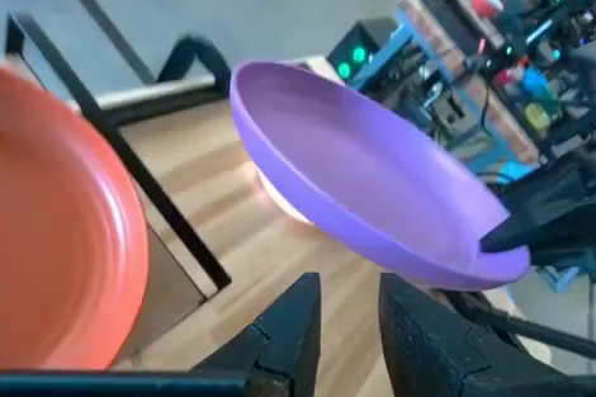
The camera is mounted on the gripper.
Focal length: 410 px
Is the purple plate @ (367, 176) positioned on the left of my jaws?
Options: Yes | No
No
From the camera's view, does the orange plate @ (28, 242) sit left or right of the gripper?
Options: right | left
left
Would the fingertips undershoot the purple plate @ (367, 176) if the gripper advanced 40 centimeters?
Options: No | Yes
No
